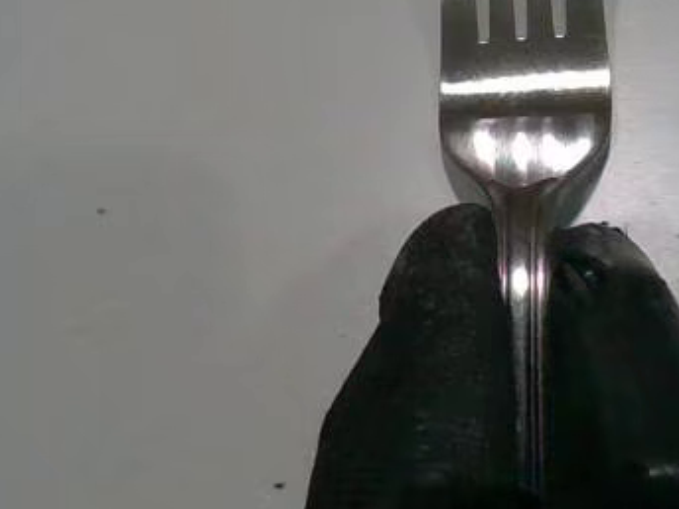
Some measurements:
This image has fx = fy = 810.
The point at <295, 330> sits 11.4 cm from the camera.
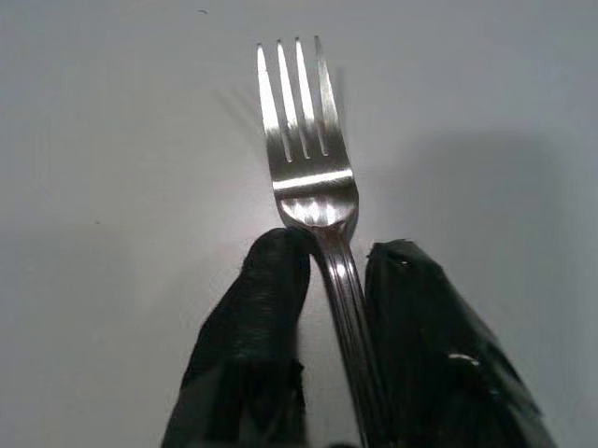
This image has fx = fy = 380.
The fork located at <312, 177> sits 10.8 cm from the camera.
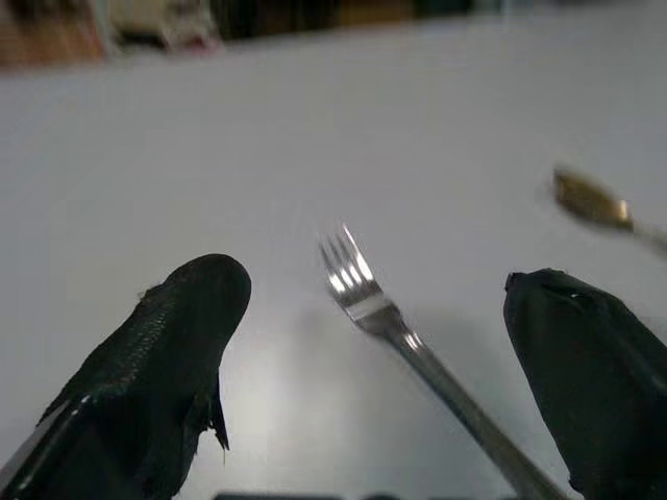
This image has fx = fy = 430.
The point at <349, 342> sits 21.0 cm from the camera.
